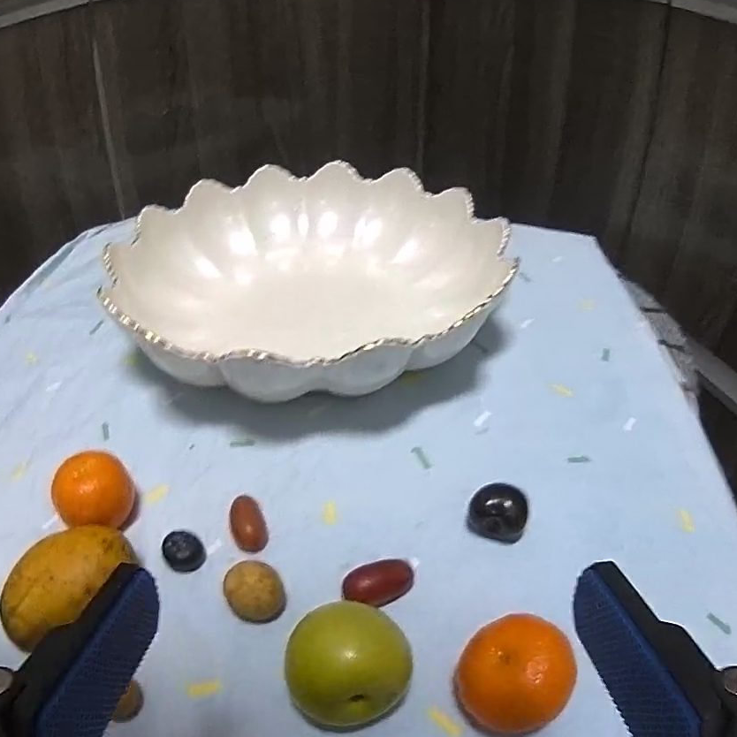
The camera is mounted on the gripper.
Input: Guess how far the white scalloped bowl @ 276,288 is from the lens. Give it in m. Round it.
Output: around 0.42 metres
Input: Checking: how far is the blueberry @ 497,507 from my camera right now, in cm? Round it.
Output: around 25 centimetres
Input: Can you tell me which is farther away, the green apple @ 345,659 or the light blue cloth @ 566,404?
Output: the light blue cloth
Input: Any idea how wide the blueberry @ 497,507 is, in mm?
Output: around 29 millimetres
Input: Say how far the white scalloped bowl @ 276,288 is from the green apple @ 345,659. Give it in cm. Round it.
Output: around 31 centimetres
